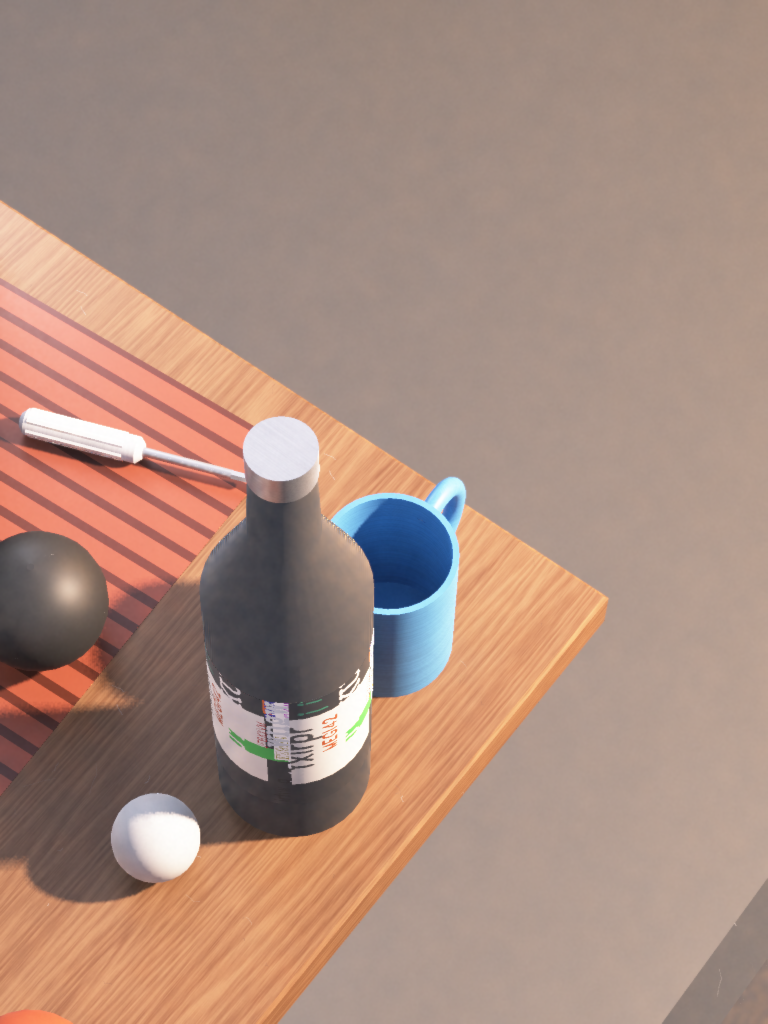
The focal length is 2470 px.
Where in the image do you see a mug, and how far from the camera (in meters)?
(408, 577), 1.275 meters

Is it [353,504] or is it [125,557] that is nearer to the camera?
[353,504]

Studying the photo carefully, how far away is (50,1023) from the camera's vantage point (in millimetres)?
1107

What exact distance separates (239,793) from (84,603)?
0.398 ft

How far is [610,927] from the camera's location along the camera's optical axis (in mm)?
2186

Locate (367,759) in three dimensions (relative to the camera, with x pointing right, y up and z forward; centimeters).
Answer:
(-0.8, -12.0, 120.2)

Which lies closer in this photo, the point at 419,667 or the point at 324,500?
the point at 419,667

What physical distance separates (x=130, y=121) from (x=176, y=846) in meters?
1.582

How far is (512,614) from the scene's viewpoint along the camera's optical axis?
128.0 centimetres

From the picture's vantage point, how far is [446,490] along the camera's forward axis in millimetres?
1226

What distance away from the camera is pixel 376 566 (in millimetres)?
1268

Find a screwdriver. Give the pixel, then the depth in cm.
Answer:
[106, 441], 131.2 cm

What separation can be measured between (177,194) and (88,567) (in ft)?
4.634

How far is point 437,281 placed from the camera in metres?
2.537

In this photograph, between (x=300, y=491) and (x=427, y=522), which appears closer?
(x=300, y=491)

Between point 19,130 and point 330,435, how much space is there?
1.393 meters

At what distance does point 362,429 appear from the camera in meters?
2.445

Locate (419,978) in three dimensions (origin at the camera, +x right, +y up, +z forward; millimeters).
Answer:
(31, -408, 2160)

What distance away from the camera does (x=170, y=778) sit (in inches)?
48.45
